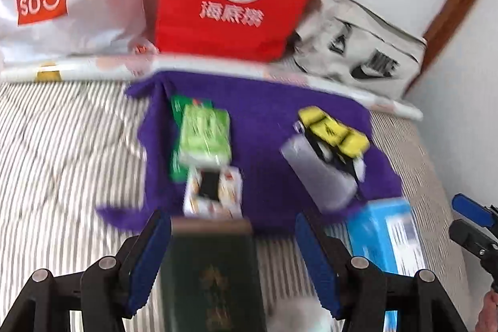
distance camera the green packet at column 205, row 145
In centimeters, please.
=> 25.3 centimeters
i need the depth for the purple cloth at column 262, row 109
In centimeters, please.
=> 35.4 centimeters
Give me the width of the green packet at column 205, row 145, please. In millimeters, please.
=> 53 millimeters
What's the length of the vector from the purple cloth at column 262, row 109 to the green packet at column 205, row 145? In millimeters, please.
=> 136 millimeters
